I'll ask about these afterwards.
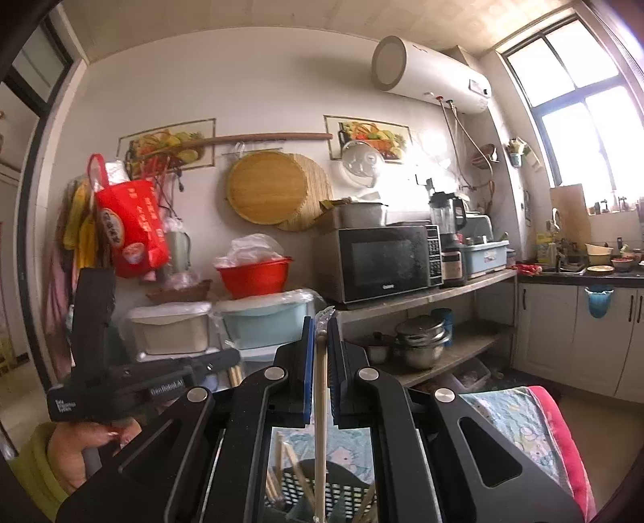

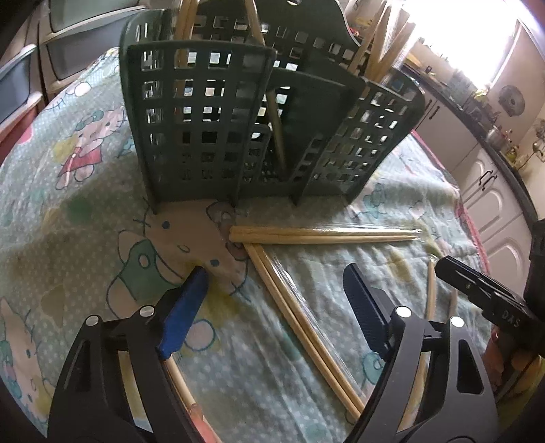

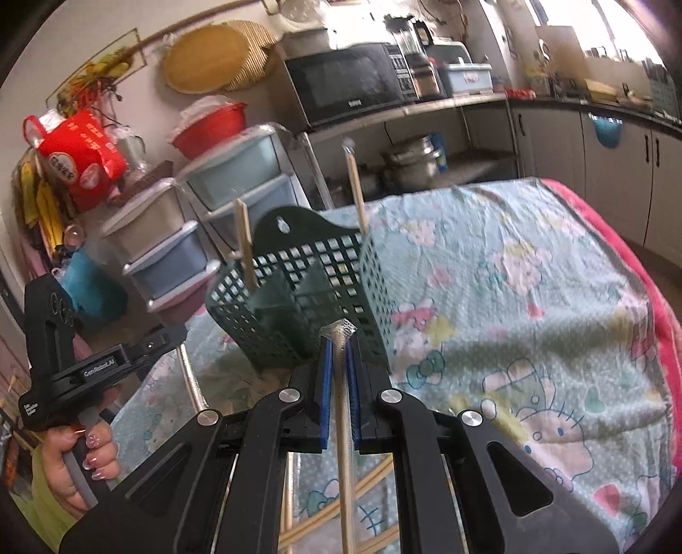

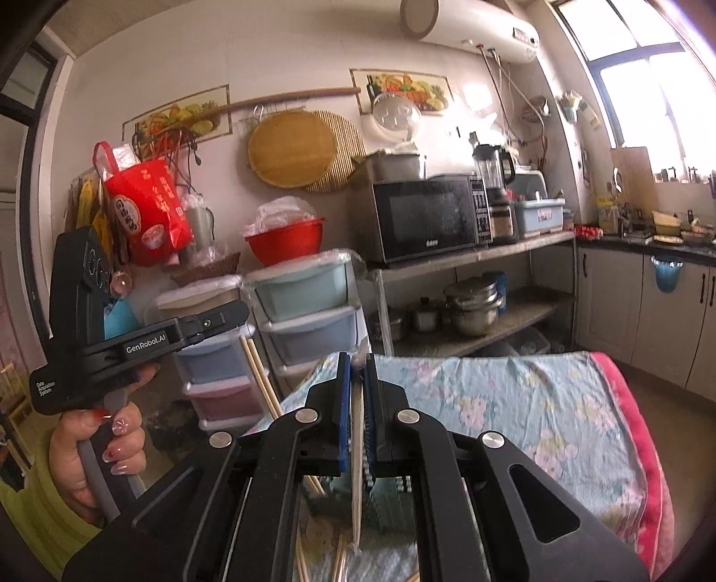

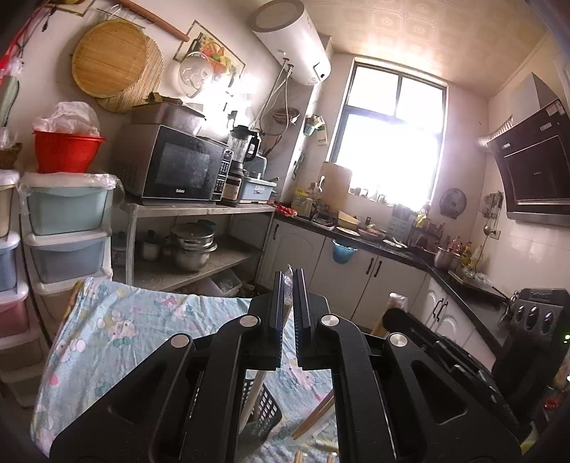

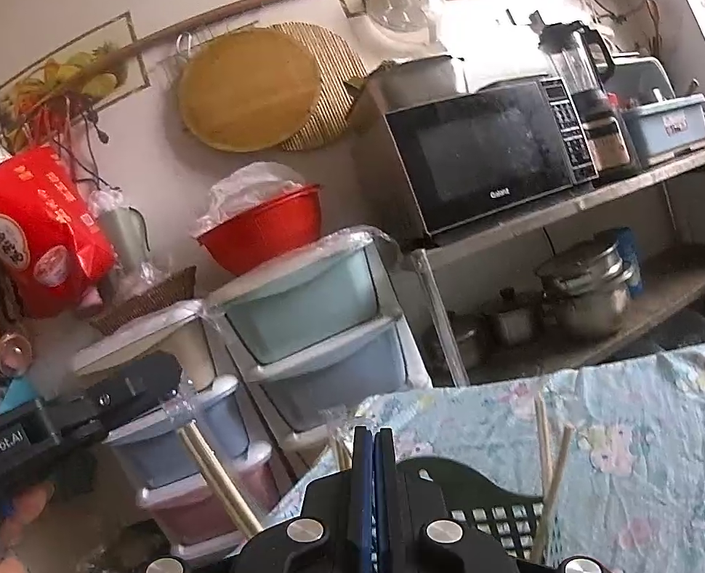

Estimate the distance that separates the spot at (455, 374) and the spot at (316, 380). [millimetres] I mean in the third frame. 176
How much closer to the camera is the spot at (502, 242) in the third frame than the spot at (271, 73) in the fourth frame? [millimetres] 610
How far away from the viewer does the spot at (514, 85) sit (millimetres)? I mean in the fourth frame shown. 1120
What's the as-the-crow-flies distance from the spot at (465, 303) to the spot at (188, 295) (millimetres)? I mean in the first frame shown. 1613
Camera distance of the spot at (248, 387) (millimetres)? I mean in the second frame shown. 85
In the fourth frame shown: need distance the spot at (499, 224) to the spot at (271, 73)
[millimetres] 1240
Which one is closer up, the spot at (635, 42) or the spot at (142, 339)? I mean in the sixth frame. spot at (142, 339)
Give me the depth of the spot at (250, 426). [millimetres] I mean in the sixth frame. 904
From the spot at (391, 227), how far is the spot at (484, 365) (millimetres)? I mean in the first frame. 939
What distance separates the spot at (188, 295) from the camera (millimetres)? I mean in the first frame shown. 773
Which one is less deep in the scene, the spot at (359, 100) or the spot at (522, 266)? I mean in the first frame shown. spot at (522, 266)
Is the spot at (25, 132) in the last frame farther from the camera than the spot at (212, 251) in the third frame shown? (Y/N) Y
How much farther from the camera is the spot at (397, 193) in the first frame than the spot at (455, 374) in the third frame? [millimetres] 1110
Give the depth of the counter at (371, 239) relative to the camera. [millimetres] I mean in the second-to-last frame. 1623
